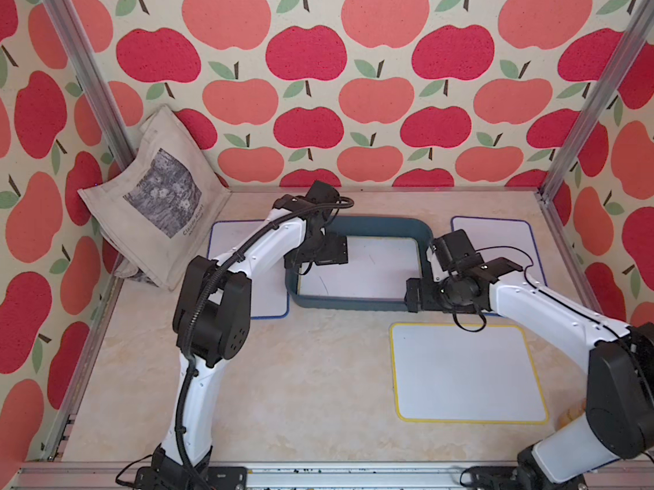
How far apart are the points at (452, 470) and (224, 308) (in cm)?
57.5
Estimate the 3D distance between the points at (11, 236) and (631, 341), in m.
0.94
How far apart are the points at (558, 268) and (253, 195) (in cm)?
83.3
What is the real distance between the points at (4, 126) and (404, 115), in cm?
85.6
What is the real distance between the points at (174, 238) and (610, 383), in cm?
89.3
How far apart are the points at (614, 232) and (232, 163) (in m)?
0.98
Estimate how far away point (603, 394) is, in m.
0.46
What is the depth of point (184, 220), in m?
1.04
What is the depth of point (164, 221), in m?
1.04
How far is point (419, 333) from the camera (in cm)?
94.4
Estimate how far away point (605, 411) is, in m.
0.47
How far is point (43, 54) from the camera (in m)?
0.82
